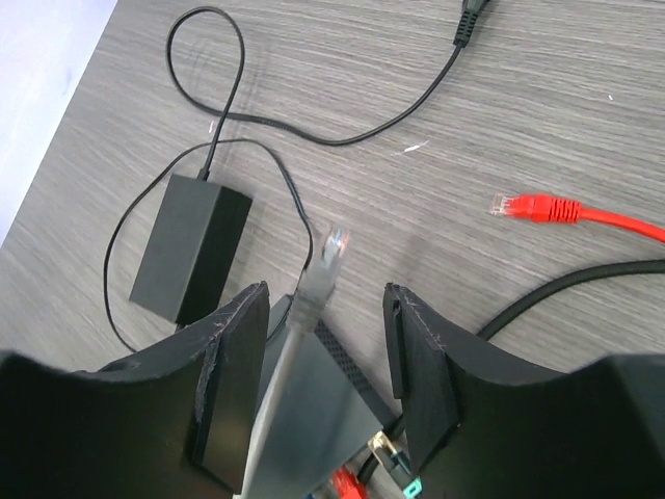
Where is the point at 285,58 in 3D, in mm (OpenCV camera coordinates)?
(-40, -156, 331)

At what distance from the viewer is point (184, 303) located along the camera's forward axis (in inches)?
11.23

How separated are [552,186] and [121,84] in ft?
1.413

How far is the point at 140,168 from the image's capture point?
38.9cm

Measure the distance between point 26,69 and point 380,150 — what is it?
1.578ft

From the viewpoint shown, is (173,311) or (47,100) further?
(47,100)

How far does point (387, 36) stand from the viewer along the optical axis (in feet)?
0.952

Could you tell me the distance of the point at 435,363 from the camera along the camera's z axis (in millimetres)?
78

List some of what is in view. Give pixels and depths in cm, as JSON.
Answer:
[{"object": "plug", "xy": [333, 247], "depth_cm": 15.8}]

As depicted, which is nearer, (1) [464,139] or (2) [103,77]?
(1) [464,139]

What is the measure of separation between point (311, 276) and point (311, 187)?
0.484 ft

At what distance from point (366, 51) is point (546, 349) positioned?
23.2 cm

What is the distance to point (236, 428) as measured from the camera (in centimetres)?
10.0

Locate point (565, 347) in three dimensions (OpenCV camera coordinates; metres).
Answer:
(0.118, 0.050, 0.206)

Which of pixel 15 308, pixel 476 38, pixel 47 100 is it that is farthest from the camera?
pixel 47 100

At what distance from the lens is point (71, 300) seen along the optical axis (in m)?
0.400

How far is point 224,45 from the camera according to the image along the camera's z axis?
368mm

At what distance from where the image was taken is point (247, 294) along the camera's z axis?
13.0 centimetres
